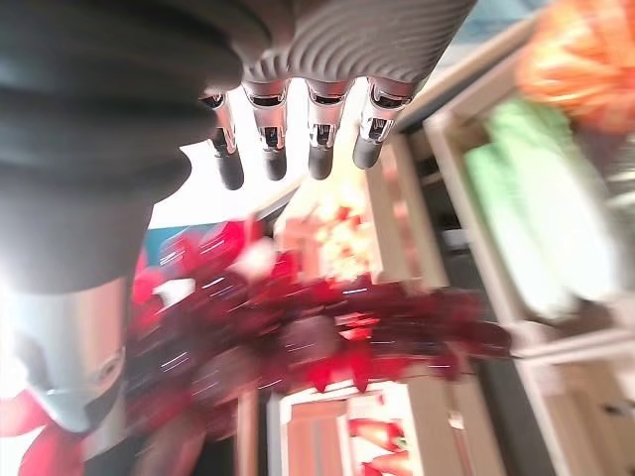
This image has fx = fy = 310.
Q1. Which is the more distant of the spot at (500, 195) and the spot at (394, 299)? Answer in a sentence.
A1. Looking at the spot at (500, 195) and the spot at (394, 299), the one further back is the spot at (500, 195).

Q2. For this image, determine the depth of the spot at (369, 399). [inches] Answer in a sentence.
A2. Seen from the camera, the spot at (369, 399) lies at a depth of 24.4 in.

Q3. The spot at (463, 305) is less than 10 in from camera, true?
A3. yes

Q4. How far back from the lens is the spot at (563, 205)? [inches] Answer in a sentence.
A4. In this image, the depth of the spot at (563, 205) is roughly 15.9 in.

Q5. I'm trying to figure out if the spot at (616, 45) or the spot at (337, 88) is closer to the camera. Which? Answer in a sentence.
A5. Between the spot at (616, 45) and the spot at (337, 88), the one more in the foreground is the spot at (337, 88).

